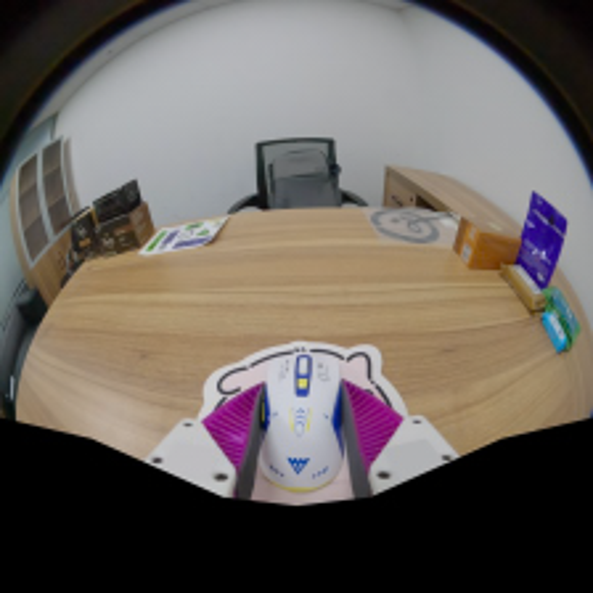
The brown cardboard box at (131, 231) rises 8.2 centimetres from the tabletop.
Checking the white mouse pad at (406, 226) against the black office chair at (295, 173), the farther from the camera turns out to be the black office chair.
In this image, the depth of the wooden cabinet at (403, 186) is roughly 91.8 centimetres.
